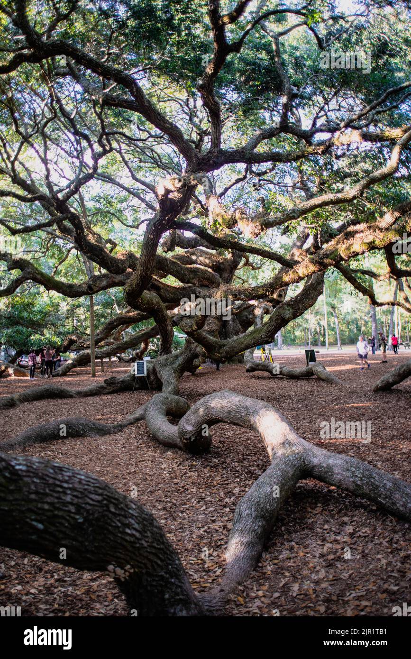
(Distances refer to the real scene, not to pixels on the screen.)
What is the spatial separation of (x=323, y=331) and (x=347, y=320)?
4283 mm

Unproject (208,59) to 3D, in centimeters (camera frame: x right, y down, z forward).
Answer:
(8, -620, 972)

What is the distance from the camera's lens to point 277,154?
8180 millimetres

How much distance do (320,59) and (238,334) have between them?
9.16 meters

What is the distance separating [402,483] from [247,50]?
11.3 metres

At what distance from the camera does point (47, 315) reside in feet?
71.3

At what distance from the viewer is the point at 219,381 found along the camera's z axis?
12211mm

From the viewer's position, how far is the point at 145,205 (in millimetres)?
16422

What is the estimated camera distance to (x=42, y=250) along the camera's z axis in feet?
55.3

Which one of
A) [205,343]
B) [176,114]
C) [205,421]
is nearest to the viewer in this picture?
[205,421]

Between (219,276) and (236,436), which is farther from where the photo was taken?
(219,276)

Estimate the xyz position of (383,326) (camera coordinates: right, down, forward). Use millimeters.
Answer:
(22729, -393, 53844)

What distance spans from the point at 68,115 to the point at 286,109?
5.15 m

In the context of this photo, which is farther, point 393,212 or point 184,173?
point 184,173

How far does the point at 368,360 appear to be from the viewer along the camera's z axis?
65.8 feet

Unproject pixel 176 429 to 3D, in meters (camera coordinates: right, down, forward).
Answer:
(-0.46, 1.56, 6.58)

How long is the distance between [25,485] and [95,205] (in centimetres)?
1742

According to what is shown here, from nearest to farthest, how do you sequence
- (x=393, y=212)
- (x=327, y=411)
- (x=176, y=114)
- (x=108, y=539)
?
(x=108, y=539), (x=393, y=212), (x=327, y=411), (x=176, y=114)

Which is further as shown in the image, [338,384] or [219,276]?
[219,276]

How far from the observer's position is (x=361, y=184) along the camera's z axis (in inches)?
276

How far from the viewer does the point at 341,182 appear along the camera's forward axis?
10180 millimetres

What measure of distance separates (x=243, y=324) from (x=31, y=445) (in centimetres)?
1115

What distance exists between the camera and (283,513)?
4.20 meters
